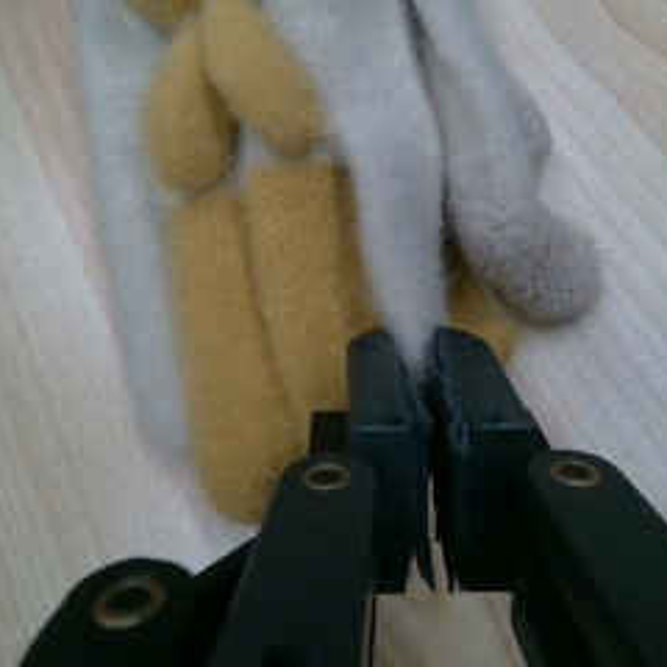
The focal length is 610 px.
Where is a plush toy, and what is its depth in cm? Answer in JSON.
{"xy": [343, 126], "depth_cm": 10.5}
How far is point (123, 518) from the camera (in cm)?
12.7
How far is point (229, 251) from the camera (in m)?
0.111
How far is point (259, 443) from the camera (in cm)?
9.9
